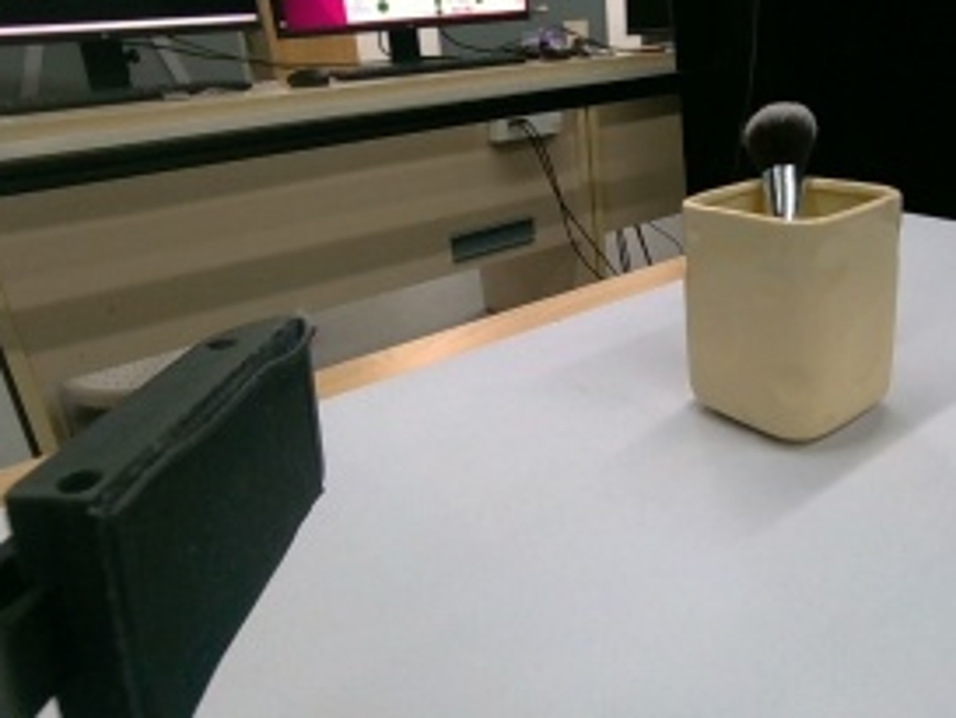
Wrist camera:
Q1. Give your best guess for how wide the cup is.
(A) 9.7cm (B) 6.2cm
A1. (A)

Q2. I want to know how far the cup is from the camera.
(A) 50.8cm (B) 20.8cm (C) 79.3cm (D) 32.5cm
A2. (D)

